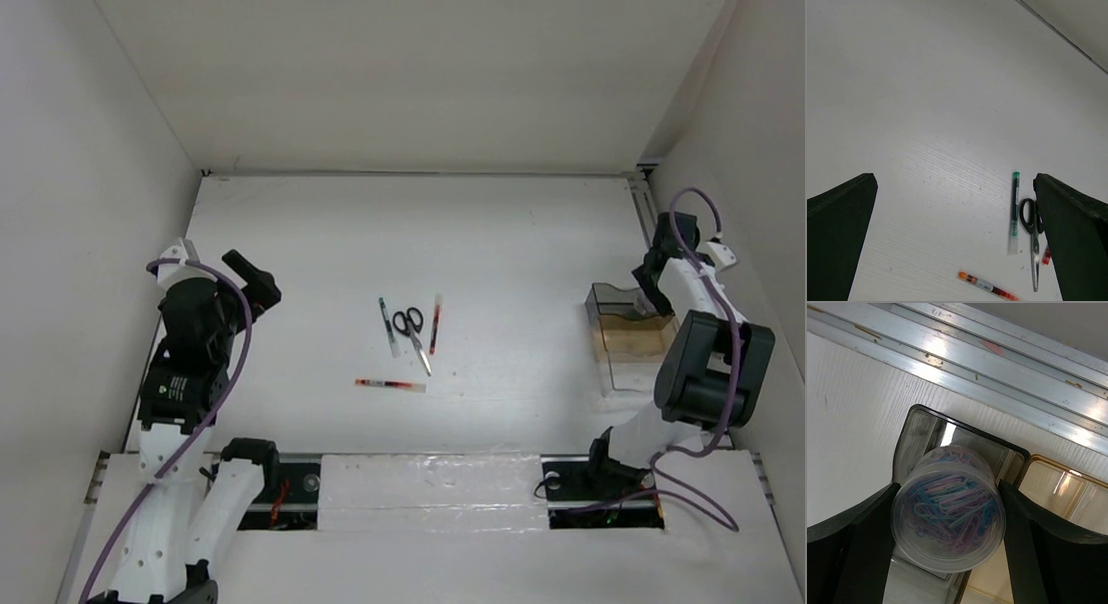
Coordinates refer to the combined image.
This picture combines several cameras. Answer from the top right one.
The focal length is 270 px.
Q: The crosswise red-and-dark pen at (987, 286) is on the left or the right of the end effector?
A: right
